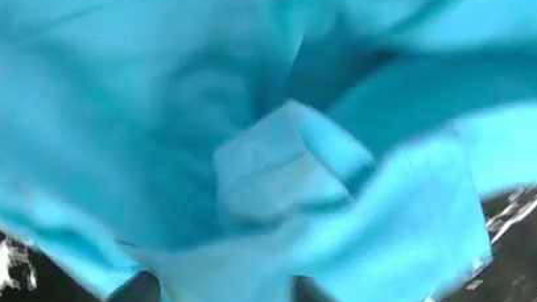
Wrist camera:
In this image, the depth of the cloth at 231,95 is roughly 206 mm.
